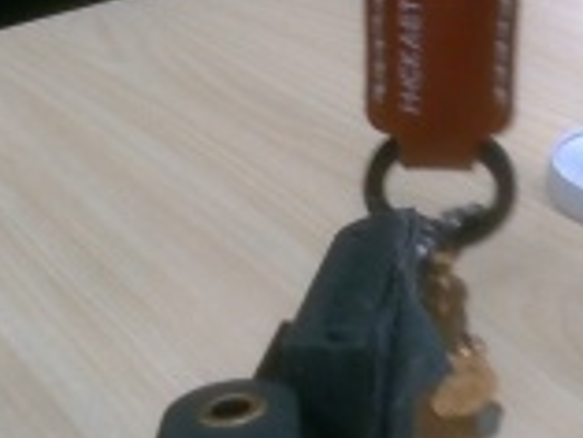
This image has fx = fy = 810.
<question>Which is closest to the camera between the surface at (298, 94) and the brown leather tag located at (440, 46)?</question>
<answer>I'd say the brown leather tag located at (440, 46).</answer>
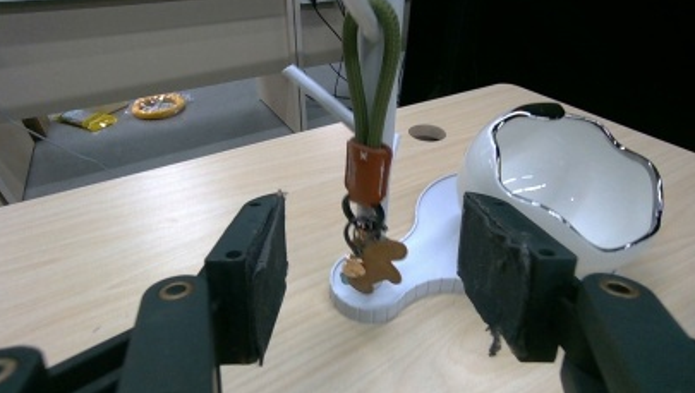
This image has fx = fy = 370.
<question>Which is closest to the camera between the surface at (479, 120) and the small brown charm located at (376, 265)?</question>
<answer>I'd say the small brown charm located at (376, 265).</answer>
